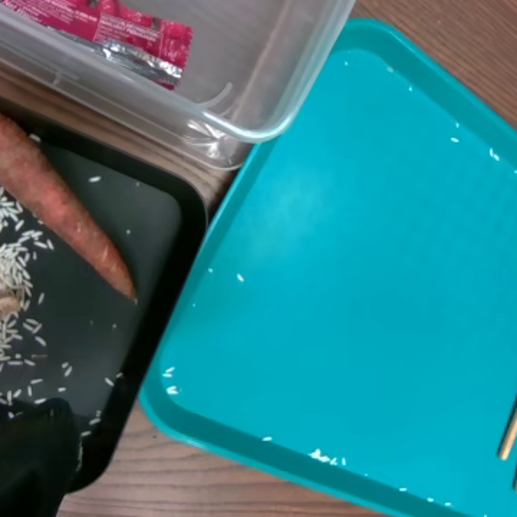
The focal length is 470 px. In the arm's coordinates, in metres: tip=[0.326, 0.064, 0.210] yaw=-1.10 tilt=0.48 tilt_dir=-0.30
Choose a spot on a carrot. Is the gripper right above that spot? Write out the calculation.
Carrot: pixel (2, 148)
Going straight down, the gripper lands at: (188, 276)
Offset right in the image ≈ -0.093 m
Offset up in the image ≈ 0.072 m
Image right, in the arm's axes = (cos(yaw), sin(yaw)) = (cos(-1.10), sin(-1.10)) = (0.454, -0.891)
Image up, in the arm's axes = (-sin(yaw), cos(yaw)) = (0.891, 0.454)
Move = offset right × image right + offset up × image up = -0.093 × (0.454, -0.891) + 0.072 × (0.891, 0.454) = (0.022, 0.116) m
Target = tip + move = (0.326, 0.064) + (0.022, 0.116) = (0.348, 0.180) m
Length of the move = √(0.022² + 0.116²) = 0.118 m
Lined up (within 0.02 m)? 0.118 ≥ 0.02, so no
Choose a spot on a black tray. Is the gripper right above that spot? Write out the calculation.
Black tray: pixel (104, 331)
Going straight down, the gripper lands at: (188, 276)
Offset right in the image ≈ -0.050 m
Offset up in the image ≈ -0.033 m
Image right, in the arm's axes = (cos(yaw), sin(yaw)) = (cos(-1.10), sin(-1.10)) = (0.454, -0.891)
Image up, in the arm's axes = (-sin(yaw), cos(yaw)) = (0.891, 0.454)
Move = offset right × image right + offset up × image up = -0.050 × (0.454, -0.891) + (-0.033) × (0.891, 0.454) = (-0.052, 0.030) m
Target = tip + move = (0.326, 0.064) + (-0.052, 0.030) = (0.274, 0.094) m
Length of the move = √((-0.052)² + 0.030²) = 0.060 m
Lined up (within 0.02 m)? 0.060 ≥ 0.02, so no
